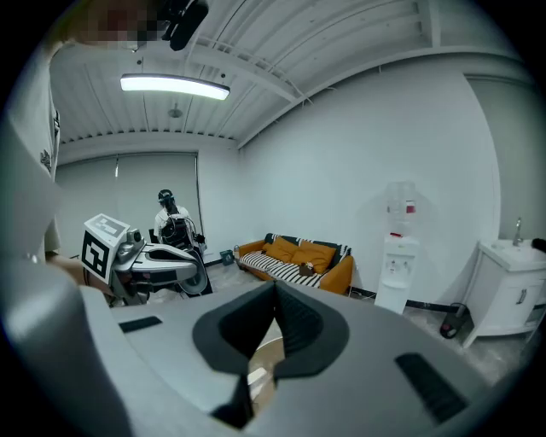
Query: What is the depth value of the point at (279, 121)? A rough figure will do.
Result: ~2.1 meters
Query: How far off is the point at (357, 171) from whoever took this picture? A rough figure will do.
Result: ~1.3 meters
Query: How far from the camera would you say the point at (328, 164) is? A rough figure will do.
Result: ~1.6 meters
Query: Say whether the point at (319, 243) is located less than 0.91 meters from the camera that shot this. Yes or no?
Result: No
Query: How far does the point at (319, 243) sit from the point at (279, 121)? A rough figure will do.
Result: ~2.3 meters
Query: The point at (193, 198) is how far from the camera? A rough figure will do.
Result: ~2.7 meters
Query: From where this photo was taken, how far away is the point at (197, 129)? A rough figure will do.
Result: ~2.2 meters
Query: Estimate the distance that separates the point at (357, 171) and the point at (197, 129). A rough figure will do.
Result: ~3.1 meters
